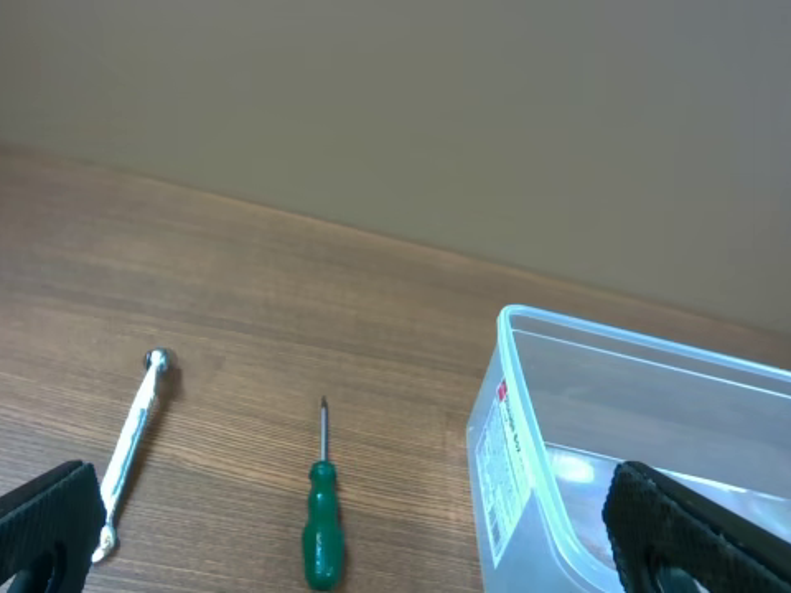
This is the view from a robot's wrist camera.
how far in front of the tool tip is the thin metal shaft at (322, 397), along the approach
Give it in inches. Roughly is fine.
Around 9 in forward.
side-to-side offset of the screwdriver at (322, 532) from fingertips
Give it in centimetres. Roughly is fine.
Around 2 cm left.
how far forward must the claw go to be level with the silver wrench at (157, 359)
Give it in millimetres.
212 mm from the fingertips.
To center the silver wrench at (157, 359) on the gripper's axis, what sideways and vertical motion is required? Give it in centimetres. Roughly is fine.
To line the gripper up with the silver wrench at (157, 359) in its own frame, it should move 13 cm left and 11 cm down.
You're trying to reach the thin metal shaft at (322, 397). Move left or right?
That's left.
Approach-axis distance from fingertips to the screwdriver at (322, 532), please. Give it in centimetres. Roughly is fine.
It's 11 cm.
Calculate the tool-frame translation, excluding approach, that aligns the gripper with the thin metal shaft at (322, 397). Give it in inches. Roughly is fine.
Move the gripper 1 in left and 6 in down.
